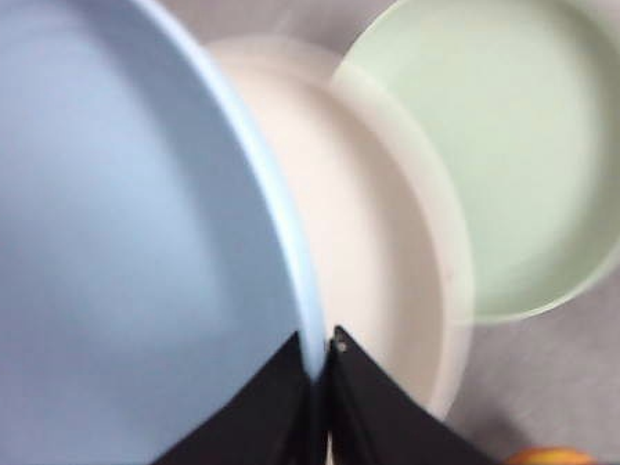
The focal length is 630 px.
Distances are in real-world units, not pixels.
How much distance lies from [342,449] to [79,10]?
119 mm

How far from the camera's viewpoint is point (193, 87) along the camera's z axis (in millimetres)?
143

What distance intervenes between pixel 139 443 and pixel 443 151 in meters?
0.278

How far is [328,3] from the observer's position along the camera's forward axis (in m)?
0.515

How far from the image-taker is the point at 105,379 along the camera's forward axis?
0.538 ft

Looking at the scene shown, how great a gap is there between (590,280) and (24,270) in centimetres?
27.9

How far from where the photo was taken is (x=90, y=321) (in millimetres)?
165

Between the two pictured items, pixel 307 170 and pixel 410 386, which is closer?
pixel 410 386

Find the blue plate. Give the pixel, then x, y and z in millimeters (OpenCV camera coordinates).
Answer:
(76, 194), at (-60, -10, 162)

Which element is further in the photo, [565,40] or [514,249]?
[514,249]

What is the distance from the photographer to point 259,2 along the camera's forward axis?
1.620 ft

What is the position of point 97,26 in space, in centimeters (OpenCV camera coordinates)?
(-5.1, -5.0, 15.2)

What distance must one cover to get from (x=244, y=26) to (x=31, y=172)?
34.3 cm

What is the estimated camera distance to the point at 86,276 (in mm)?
164

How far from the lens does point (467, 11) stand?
0.353 m

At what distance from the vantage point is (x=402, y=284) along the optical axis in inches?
9.91

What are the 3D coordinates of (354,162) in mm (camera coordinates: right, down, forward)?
(18, -29, 256)
